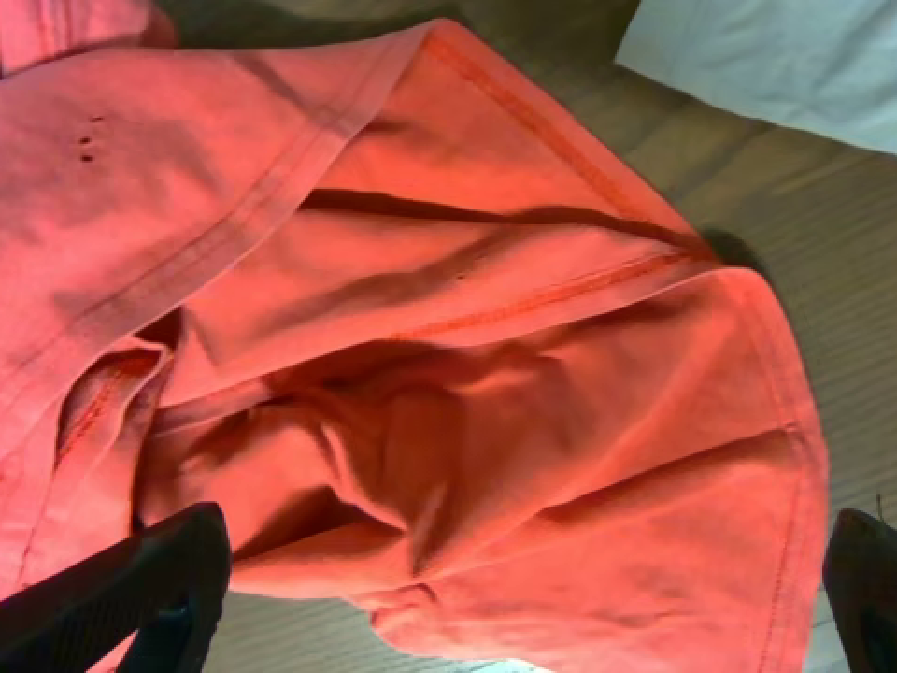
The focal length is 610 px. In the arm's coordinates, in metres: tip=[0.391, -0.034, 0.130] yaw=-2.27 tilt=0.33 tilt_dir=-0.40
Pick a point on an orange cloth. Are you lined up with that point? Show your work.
Orange cloth: pixel (331, 305)
Going straight down, the gripper lands at: (563, 393)
Gap right in the picture ≈ -0.077 m
Gap up in the picture ≈ 0.032 m
Picture right, in the arm's axes = (cos(yaw), sin(yaw)) = (cos(-2.27), sin(-2.27)) = (-0.644, -0.765)
Picture up, in the arm's axes = (-sin(yaw), cos(yaw)) = (0.765, -0.644)
Move = gap right * picture right + gap up * picture up = -0.077 * (-0.644, -0.765) + 0.032 * (0.765, -0.644) = (0.074, 0.038) m
New position = tip + move = (0.391, -0.034) + (0.074, 0.038) = (0.465, 0.004) m
Distance to move = sqrt(0.074^2 + 0.038^2) = 0.083 m
Lined up (within 0.02 m)? 0.083 >= 0.02, so no
